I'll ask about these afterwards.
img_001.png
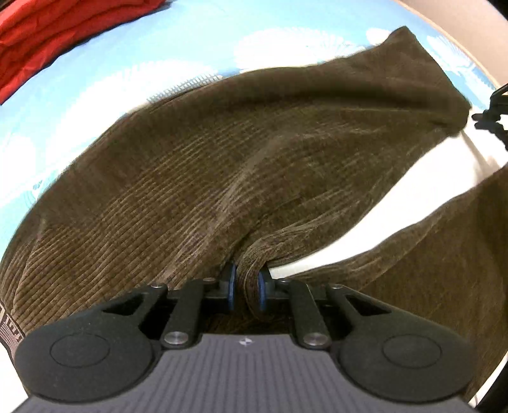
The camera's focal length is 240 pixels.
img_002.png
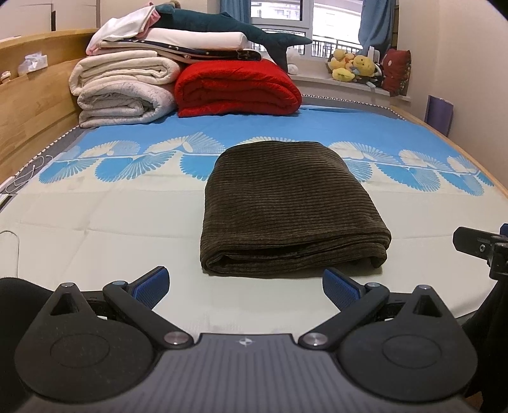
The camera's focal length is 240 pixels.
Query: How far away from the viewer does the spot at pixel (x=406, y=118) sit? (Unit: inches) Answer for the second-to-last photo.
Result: The spot at pixel (x=406, y=118) sits 7.1 inches from the camera.
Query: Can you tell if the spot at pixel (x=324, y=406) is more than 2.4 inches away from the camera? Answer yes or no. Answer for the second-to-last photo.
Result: no
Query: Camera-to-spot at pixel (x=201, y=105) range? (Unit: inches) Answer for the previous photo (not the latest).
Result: The spot at pixel (x=201, y=105) is at a depth of 6.7 inches.
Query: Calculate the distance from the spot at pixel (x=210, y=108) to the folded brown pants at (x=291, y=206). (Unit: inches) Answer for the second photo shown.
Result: The estimated distance from the folded brown pants at (x=291, y=206) to the spot at pixel (x=210, y=108) is 32.0 inches.
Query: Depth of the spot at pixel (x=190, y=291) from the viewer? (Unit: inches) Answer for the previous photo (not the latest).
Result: Relative to the camera, the spot at pixel (x=190, y=291) sits at a depth of 3.6 inches.
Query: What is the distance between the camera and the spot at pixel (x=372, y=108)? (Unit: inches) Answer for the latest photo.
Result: The camera is separated from the spot at pixel (x=372, y=108) by 53.0 inches.
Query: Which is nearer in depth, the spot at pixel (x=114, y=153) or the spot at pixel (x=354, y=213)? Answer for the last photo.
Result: Measured from the camera, the closer of the spot at pixel (x=114, y=153) and the spot at pixel (x=354, y=213) is the spot at pixel (x=354, y=213).
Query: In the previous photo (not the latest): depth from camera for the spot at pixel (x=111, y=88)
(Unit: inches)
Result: From the lens, the spot at pixel (x=111, y=88) is about 10.3 inches away.
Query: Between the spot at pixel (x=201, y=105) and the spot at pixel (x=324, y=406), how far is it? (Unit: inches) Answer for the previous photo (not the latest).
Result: From the spot at pixel (x=324, y=406) to the spot at pixel (x=201, y=105) it is 7.5 inches.
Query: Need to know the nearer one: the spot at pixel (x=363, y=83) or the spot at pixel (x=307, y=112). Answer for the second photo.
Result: Of the spot at pixel (x=363, y=83) and the spot at pixel (x=307, y=112), the lower depth value goes to the spot at pixel (x=307, y=112).
